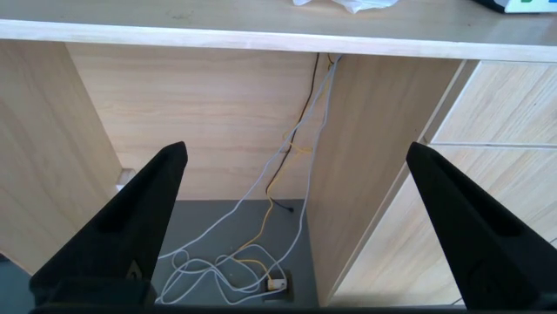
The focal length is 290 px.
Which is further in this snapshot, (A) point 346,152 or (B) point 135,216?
(A) point 346,152

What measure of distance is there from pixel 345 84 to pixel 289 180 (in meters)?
0.519

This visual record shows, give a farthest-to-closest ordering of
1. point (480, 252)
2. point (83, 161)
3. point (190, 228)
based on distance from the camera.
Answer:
1. point (190, 228)
2. point (83, 161)
3. point (480, 252)

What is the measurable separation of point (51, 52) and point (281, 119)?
2.047 ft

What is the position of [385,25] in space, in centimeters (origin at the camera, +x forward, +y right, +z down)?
(30.5, 11.2, -14.5)

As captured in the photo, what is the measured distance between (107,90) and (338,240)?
79.0cm

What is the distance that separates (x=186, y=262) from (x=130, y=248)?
1.080m

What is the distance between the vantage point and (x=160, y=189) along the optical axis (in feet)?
0.334

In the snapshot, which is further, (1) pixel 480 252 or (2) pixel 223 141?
(2) pixel 223 141

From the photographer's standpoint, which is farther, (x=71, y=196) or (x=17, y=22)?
(x=71, y=196)

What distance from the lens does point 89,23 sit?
0.260 metres

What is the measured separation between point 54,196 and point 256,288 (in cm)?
66.9

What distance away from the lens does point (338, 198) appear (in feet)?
2.606

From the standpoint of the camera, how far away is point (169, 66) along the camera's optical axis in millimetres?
806

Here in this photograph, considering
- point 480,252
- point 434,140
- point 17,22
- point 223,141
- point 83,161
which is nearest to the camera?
point 480,252

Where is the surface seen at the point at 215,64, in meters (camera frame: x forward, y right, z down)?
(0.806, -0.177, -0.276)

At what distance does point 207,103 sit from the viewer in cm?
89.6

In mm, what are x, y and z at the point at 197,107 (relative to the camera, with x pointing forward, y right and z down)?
(905, -255, -174)

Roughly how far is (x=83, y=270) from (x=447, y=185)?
0.373 ft

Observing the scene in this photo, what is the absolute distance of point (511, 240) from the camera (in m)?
0.080

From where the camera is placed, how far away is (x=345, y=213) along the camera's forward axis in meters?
0.745

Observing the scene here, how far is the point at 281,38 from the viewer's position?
273 millimetres

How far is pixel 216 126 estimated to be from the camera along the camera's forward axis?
963mm
